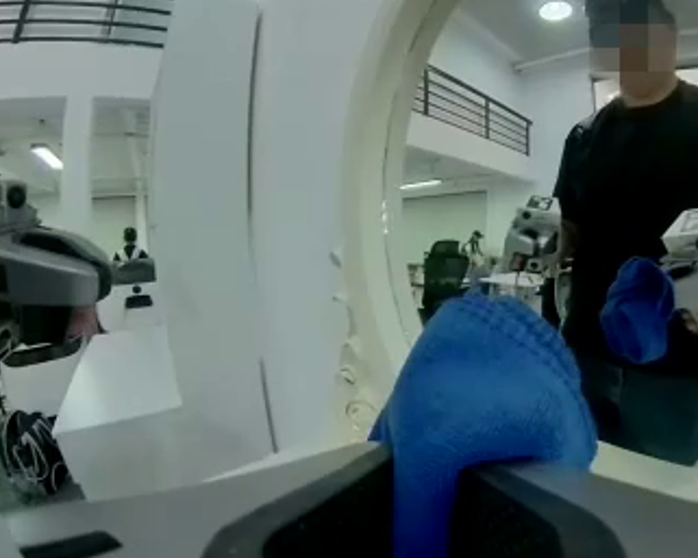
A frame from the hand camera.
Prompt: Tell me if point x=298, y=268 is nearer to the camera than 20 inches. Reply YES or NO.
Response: NO.

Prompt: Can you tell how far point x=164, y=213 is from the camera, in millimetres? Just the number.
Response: 819

